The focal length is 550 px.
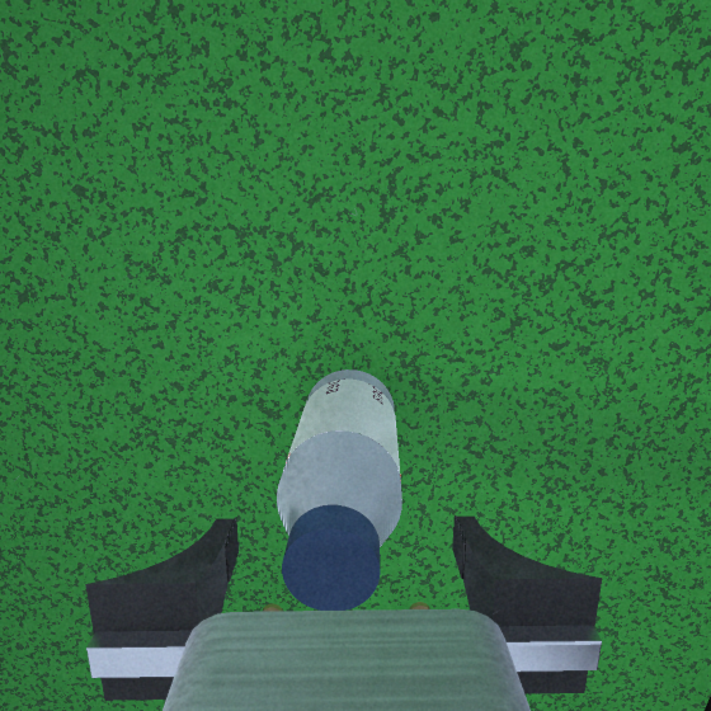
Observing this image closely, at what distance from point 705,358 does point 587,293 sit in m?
0.070

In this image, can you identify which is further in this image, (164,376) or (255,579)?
(255,579)

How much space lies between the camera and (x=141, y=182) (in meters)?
0.258

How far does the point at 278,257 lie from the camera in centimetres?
26.5

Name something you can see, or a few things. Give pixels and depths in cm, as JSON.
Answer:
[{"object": "bottle", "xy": [340, 491], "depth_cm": 18.1}]

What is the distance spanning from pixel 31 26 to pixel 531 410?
29.4cm

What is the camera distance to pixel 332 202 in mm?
257

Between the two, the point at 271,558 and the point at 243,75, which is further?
the point at 271,558

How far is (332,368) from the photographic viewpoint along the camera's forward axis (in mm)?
281

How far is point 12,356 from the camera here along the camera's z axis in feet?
0.936

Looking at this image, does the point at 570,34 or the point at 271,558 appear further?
the point at 271,558

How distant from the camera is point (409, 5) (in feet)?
0.764

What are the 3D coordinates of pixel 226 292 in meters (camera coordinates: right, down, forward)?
(-0.064, -0.031, 0.271)

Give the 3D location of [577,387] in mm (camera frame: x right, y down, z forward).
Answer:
(113, 17, 279)

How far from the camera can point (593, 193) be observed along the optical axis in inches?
9.91

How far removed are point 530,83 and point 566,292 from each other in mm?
96

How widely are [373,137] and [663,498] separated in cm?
24.1

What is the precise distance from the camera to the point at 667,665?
1.071 feet
